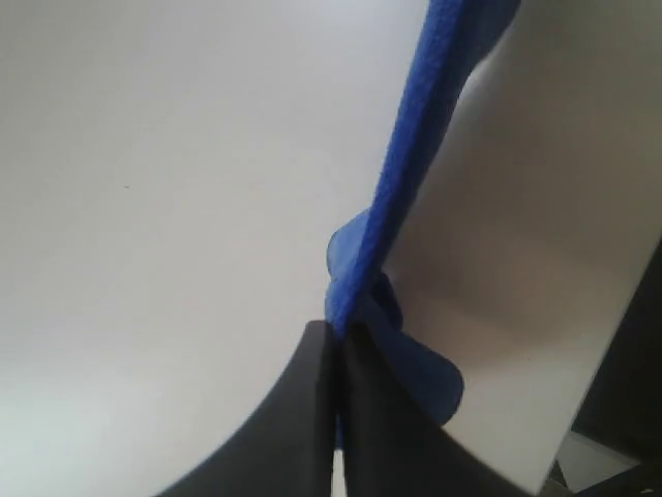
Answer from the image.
Which of these two is further from the camera: the spot at pixel (102, 414), the spot at pixel (366, 408)?
(A) the spot at pixel (366, 408) (B) the spot at pixel (102, 414)
Answer: B
How far away does the spot at pixel (109, 245) sit from the point where this was shot?
(A) 44.9 centimetres (B) 95.0 centimetres
Answer: A
Pick the nearer of the spot at pixel (39, 396) and the spot at pixel (243, 450).
(A) the spot at pixel (39, 396) (B) the spot at pixel (243, 450)
Answer: B
How far away from the viewer does the spot at pixel (337, 208) sit?
(A) 181.9 centimetres (B) 389.4 centimetres (C) 39.7 centimetres (D) 85.0 centimetres
Answer: C
Please give distance of the spot at pixel (331, 152) from the spot at pixel (366, 408).
(A) 57.8 centimetres (B) 34.0 centimetres
Answer: B
